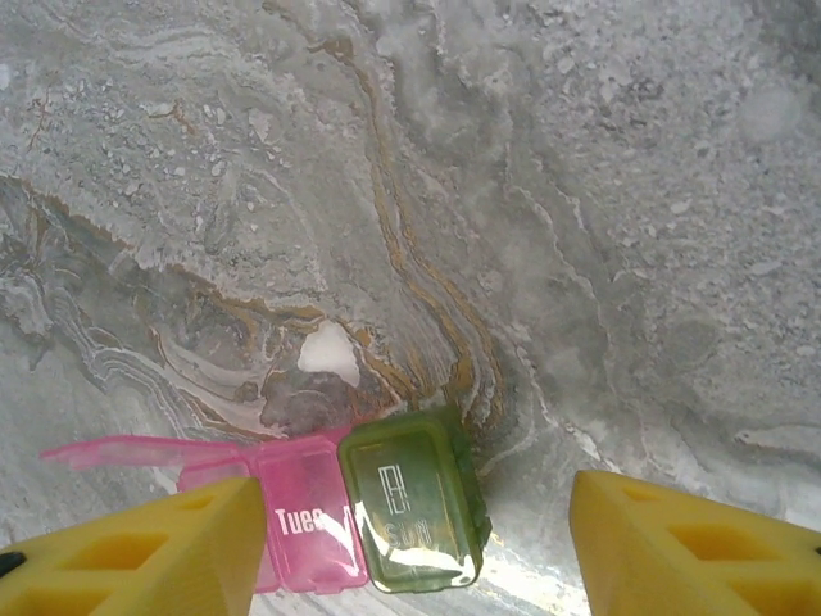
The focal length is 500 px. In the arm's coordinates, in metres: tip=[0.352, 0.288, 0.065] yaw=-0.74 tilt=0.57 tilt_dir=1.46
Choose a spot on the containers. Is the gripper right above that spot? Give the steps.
Containers: pixel (379, 507)
Spot straight below the gripper: (455, 461)
Offset right in the image ≈ -0.019 m
Offset up in the image ≈ -0.012 m
Image right, in the arm's axes = (cos(yaw), sin(yaw)) = (cos(-0.74), sin(-0.74)) = (0.738, -0.674)
Image up, in the arm's axes = (-sin(yaw), cos(yaw)) = (0.674, 0.738)
Move = offset right * image right + offset up * image up = -0.019 * (0.738, -0.674) + (-0.012) * (0.674, 0.738) = (-0.022, 0.004) m
Goal = tip + move = (0.352, 0.288) + (-0.022, 0.004) = (0.330, 0.292) m
Distance to move = sqrt((-0.022)^2 + 0.004^2) = 0.022 m
Lined up (within 0.02 m)? 0.022 >= 0.02, so no
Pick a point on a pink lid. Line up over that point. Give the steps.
Pink lid: pixel (128, 452)
Spot straight below the gripper: (455, 461)
Offset right in the image ≈ -0.130 m
Offset up in the image ≈ -0.015 m
Image right, in the arm's axes = (cos(yaw), sin(yaw)) = (cos(-0.74), sin(-0.74)) = (0.738, -0.674)
Image up, in the arm's axes = (-sin(yaw), cos(yaw)) = (0.674, 0.738)
Move = offset right * image right + offset up * image up = -0.130 * (0.738, -0.674) + (-0.015) * (0.674, 0.738) = (-0.106, 0.077) m
Goal = tip + move = (0.352, 0.288) + (-0.106, 0.077) = (0.246, 0.365) m
Distance to move = sqrt((-0.106)^2 + 0.077^2) = 0.131 m
Lined up to begin with (within 0.02 m)? 0.131 >= 0.02, so no
